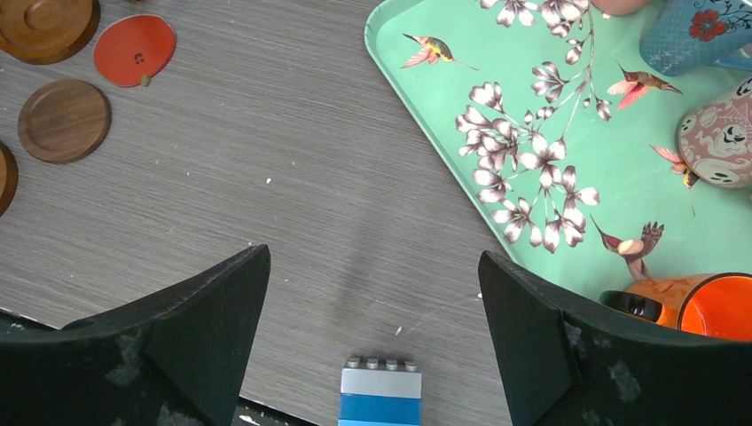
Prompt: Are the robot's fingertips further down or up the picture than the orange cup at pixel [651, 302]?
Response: Up.

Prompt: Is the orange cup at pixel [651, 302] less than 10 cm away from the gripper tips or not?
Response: No.

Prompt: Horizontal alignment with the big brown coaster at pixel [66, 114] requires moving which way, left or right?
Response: left

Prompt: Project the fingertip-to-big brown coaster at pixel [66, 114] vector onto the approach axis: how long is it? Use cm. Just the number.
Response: 23.6

